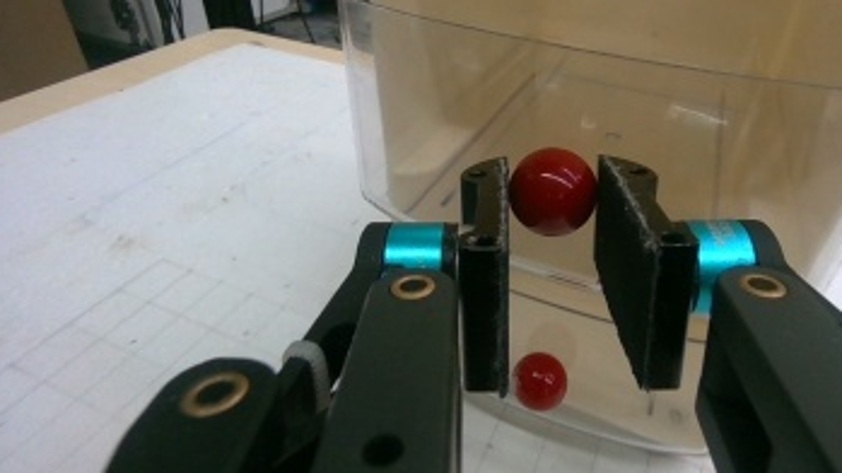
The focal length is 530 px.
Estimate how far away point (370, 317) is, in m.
0.062
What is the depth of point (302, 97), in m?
0.441
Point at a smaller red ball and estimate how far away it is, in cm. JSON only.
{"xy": [541, 377], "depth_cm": 15.7}
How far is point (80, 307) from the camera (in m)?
0.244
